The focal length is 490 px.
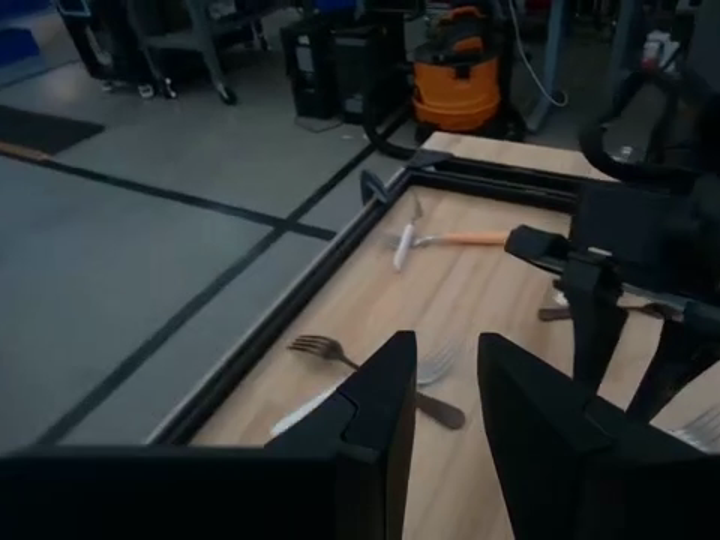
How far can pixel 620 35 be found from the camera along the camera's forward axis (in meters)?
2.220

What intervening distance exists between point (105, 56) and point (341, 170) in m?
2.805

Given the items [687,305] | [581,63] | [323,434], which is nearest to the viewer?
[323,434]

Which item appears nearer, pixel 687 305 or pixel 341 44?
pixel 687 305

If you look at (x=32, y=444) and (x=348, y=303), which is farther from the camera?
(x=32, y=444)

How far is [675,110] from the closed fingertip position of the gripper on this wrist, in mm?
202

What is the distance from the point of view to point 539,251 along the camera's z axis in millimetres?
292

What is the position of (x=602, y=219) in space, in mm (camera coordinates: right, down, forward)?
(117, -24, 224)

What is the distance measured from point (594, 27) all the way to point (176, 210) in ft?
11.346

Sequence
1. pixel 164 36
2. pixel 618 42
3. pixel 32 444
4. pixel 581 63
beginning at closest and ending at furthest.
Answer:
pixel 32 444, pixel 618 42, pixel 581 63, pixel 164 36

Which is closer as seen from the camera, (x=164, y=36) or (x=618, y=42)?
(x=618, y=42)

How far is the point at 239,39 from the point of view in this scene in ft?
14.066

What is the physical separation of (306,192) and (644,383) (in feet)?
7.658

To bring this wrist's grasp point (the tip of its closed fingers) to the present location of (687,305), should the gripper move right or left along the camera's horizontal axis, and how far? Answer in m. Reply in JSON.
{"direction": "right", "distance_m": 0.141}

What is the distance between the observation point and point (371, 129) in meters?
2.854

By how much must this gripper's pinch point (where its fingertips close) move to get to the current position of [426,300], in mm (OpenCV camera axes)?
(57, 16, 453)

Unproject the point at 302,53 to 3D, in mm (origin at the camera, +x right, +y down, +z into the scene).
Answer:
(-347, -1332, 3041)

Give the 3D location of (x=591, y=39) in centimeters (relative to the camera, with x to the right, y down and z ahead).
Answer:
(186.0, -185.2, 371.8)

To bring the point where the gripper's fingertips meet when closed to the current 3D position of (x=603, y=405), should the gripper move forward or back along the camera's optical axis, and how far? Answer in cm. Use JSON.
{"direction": "back", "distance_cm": 4.2}

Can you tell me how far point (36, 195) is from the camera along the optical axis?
9.314ft

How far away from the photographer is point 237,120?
131.95 inches

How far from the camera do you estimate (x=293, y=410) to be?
0.472 meters

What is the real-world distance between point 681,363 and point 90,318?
2.118 m

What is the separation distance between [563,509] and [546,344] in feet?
1.507

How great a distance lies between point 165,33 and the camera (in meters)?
3.719

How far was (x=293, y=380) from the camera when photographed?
499 millimetres

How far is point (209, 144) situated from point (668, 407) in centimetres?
307.6
